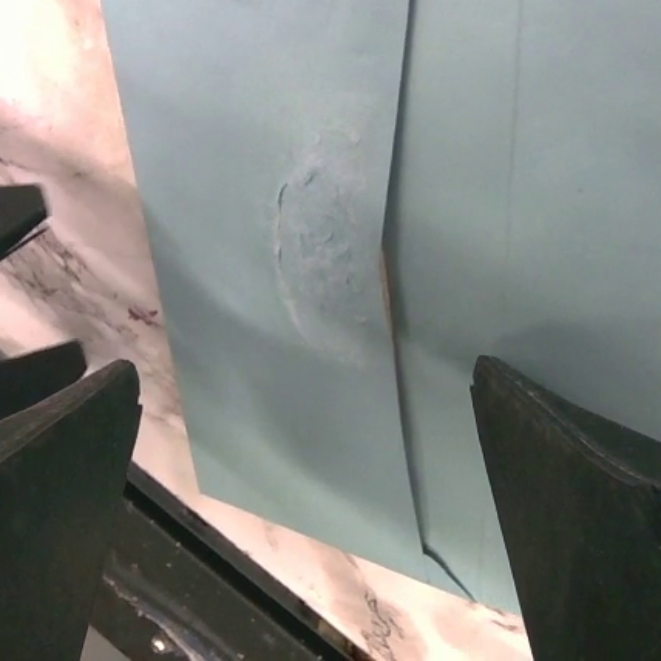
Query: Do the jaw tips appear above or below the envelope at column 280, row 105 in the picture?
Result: The jaw tips appear below the envelope at column 280, row 105 in the picture.
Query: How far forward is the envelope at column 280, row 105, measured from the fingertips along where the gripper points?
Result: That'd be 52 millimeters.
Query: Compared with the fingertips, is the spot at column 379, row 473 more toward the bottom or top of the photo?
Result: The spot at column 379, row 473 is closer to the bottom edge than the fingertips.
